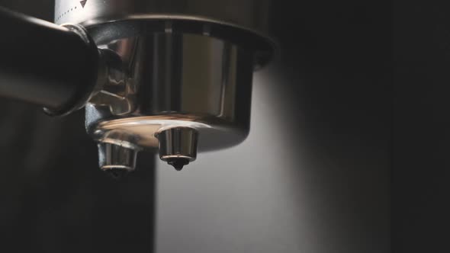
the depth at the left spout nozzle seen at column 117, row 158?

~36.2 centimetres

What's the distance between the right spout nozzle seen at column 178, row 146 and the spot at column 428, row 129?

~9.3 centimetres

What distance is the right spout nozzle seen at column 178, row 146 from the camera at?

~33.8 centimetres

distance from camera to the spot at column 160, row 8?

~32.4 centimetres

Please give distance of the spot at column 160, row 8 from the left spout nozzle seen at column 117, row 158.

~6.8 centimetres

